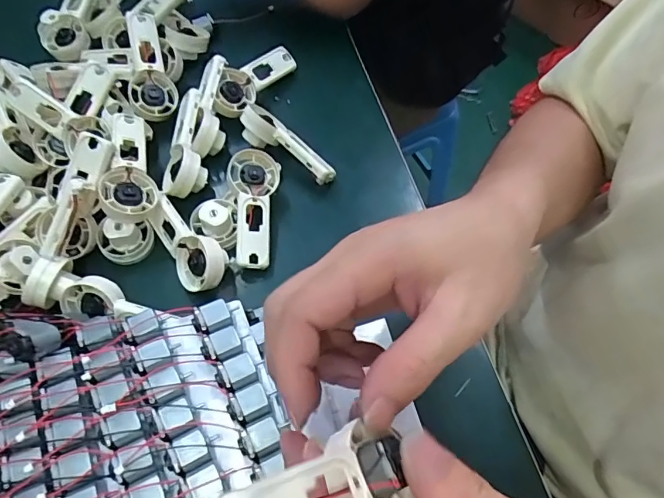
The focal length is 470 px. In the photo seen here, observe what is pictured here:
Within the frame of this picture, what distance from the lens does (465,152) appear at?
1357mm

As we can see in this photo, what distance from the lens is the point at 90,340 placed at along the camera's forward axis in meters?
0.275

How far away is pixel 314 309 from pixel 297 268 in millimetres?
202

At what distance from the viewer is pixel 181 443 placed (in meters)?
0.246

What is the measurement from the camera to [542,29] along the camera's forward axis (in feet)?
4.520

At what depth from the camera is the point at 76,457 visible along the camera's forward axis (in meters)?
0.240

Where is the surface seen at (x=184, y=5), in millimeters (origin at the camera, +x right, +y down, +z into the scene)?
(-136, -225, 441)

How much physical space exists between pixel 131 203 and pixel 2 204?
9.0cm

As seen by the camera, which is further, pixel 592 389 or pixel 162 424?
pixel 592 389

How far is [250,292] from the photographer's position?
0.365m

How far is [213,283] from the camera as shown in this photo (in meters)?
0.332

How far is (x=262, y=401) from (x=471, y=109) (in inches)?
49.46

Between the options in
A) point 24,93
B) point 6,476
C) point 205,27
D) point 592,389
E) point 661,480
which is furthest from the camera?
point 205,27

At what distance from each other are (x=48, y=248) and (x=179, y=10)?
263 mm

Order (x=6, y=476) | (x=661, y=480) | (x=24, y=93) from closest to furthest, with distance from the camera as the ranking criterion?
(x=6, y=476), (x=661, y=480), (x=24, y=93)

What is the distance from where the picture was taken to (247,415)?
0.843 feet

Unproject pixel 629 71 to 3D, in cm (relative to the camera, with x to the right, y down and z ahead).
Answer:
(18.5, -11.0, 29.7)

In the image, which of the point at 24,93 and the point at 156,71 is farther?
the point at 156,71

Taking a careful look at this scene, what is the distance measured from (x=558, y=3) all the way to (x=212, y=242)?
55.93 inches

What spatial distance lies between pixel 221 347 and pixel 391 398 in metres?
0.134

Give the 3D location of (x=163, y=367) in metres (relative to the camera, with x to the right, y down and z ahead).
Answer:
(-0.097, 0.069, 0.267)

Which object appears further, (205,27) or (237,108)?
(205,27)

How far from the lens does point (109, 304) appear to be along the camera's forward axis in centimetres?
31.5
